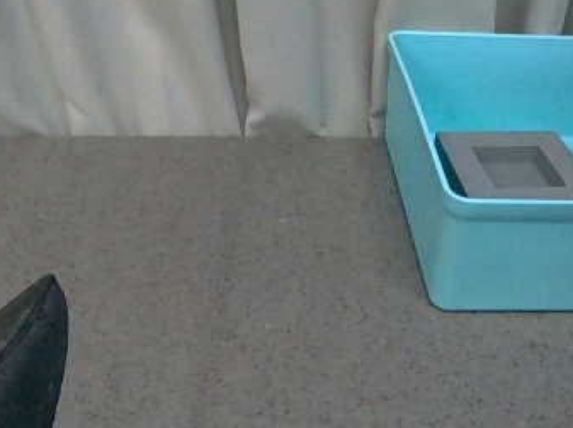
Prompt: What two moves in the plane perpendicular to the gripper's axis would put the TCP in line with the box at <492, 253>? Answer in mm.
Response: It's 123 mm to the right and 189 mm down.

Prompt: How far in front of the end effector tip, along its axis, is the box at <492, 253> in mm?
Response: 257 mm from the fingertips.

